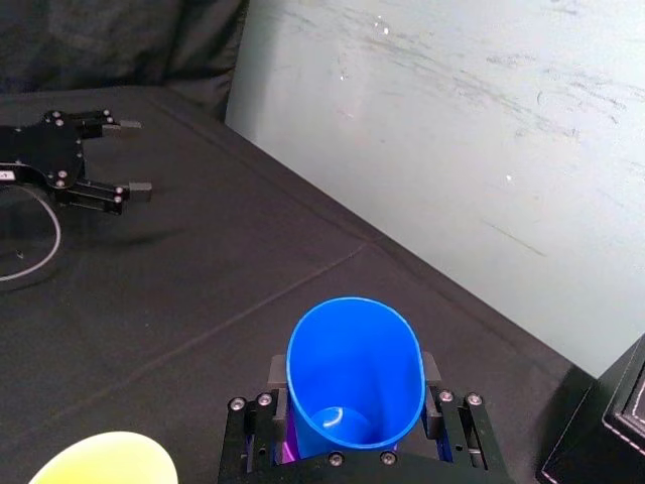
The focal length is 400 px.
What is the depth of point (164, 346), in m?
0.330
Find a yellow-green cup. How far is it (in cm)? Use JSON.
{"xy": [113, 458], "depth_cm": 19.2}
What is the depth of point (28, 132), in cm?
32.4
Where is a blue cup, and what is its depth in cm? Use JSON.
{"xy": [355, 362], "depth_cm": 19.1}
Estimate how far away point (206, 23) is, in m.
0.748
